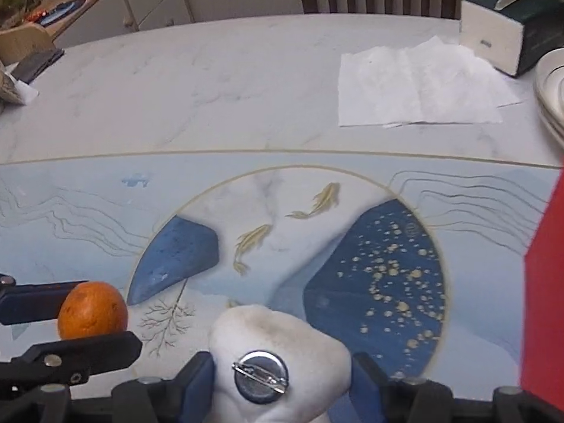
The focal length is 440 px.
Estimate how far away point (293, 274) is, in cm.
32.4
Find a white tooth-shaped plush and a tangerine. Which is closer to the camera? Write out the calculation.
White tooth-shaped plush: pixel (279, 373), depth ≈ 12.6 cm
Tangerine: pixel (92, 309), depth ≈ 17.4 cm
Comparison: 12.6 < 17.4
Answer: white tooth-shaped plush
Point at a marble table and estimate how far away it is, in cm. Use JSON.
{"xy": [205, 91], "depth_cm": 48.7}
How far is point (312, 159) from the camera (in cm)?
38.9
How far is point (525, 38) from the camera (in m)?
0.376
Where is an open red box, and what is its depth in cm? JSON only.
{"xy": [561, 305], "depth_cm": 19.9}
